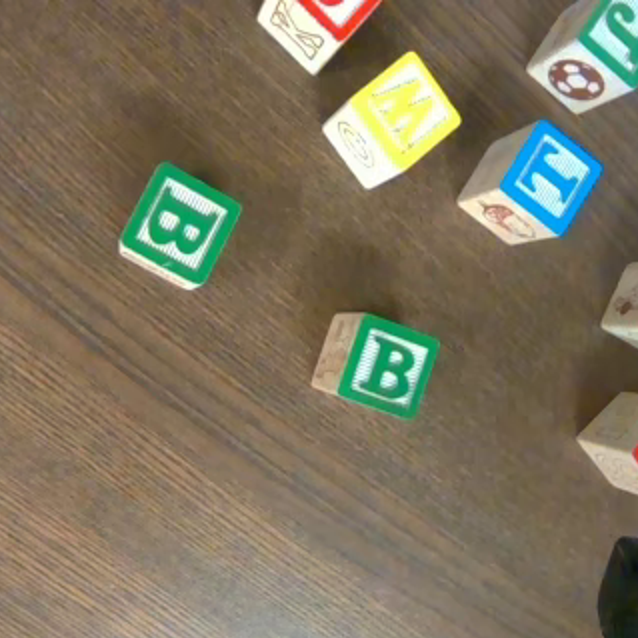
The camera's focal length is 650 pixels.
Test: the block at (397, 119) width greater than 0.04 meters?
No.
What's the real length of the block at (397, 119), longest dimension, in m?
0.040 meters.
For this image, determine the depth of the block at (397, 119). Measure in m.
0.216 meters.
